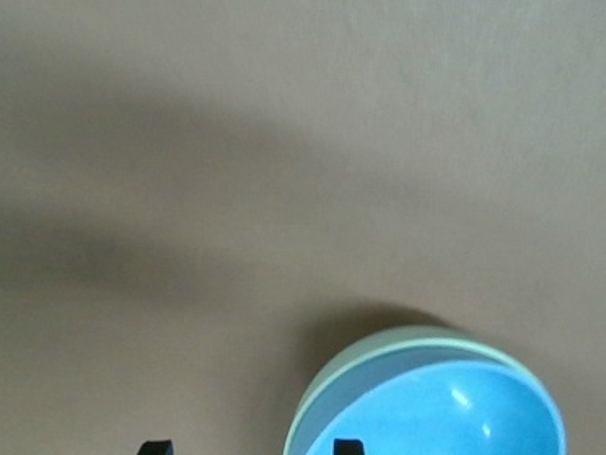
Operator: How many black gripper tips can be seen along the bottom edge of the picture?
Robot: Two black tips
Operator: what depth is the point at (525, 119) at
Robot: 0.304 m.
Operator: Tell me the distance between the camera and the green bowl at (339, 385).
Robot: 0.271 m.
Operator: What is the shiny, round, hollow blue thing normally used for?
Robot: It is normally used for holding or serving food.
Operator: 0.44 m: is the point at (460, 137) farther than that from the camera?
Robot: No.
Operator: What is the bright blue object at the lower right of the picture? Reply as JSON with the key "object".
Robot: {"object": "bowl"}
